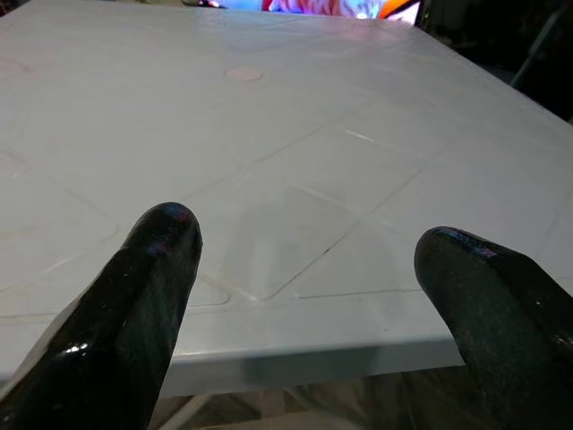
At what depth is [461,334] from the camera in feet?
0.280

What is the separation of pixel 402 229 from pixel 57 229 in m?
0.264

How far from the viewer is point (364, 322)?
222mm

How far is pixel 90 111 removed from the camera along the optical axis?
421 mm

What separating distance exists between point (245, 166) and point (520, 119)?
0.360m

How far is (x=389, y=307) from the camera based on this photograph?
0.755 ft

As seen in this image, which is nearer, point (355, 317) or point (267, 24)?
point (355, 317)

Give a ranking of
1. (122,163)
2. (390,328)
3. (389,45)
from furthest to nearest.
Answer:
(389,45) → (122,163) → (390,328)

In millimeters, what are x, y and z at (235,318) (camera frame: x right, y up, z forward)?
(-33, -64, 221)

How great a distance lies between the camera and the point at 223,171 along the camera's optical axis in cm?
33.4

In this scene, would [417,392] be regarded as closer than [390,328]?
No

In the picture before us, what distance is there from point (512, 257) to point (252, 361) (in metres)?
0.165

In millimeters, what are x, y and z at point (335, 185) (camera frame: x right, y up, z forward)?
(41, 24, 323)

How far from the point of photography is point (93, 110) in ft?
1.387

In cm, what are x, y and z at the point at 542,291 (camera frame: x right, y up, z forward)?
(4.7, -1.5, 6.7)

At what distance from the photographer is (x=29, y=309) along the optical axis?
0.732 ft

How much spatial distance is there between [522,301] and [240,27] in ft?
2.944

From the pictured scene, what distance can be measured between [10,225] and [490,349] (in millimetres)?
325

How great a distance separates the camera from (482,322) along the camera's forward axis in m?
0.077

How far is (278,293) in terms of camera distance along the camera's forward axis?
0.236 meters

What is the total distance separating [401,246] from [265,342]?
125 millimetres

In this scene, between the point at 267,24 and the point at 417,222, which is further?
the point at 267,24

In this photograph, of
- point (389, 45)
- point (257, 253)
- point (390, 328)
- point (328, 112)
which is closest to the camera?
point (390, 328)
